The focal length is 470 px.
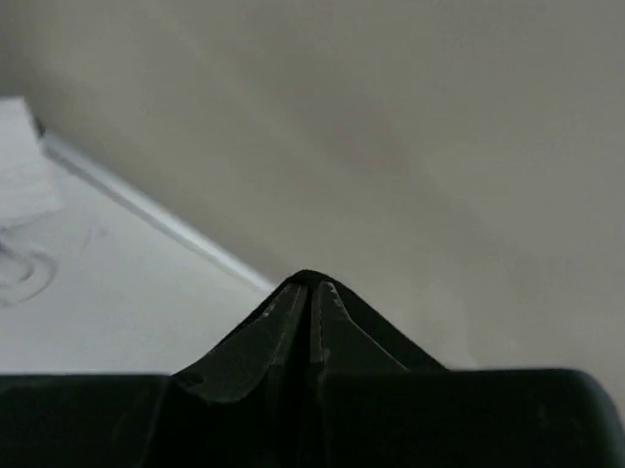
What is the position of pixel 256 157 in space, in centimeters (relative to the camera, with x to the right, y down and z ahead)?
(-5.9, -8.0, 49.6)

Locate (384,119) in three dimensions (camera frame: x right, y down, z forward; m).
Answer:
(0.065, -0.103, 0.423)

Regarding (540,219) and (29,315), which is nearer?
(29,315)

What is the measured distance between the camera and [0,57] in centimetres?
45.6

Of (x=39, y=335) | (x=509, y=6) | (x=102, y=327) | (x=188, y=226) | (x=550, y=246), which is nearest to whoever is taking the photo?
(x=509, y=6)

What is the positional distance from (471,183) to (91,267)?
390 millimetres

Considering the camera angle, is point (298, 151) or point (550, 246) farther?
point (550, 246)

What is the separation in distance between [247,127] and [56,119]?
0.210 m

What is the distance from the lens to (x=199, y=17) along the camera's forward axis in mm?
380

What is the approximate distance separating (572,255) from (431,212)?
6.65 inches

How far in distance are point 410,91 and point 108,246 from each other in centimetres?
34.1

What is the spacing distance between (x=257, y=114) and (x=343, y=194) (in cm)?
12.8

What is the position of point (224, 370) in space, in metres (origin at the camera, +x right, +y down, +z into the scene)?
(-0.015, 0.023, 0.079)

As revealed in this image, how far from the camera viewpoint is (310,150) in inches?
18.57

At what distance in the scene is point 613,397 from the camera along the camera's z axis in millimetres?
798

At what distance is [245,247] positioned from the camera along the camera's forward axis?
24.81 inches

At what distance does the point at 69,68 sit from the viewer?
1.476 feet

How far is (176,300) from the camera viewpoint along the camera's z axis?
1.774ft

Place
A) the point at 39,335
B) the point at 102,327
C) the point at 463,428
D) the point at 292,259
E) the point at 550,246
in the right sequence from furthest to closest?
the point at 292,259, the point at 550,246, the point at 102,327, the point at 39,335, the point at 463,428

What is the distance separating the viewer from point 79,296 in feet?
1.517

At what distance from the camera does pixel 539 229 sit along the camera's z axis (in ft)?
1.625

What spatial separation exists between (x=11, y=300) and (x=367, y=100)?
359 mm

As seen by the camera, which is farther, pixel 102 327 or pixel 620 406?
pixel 620 406
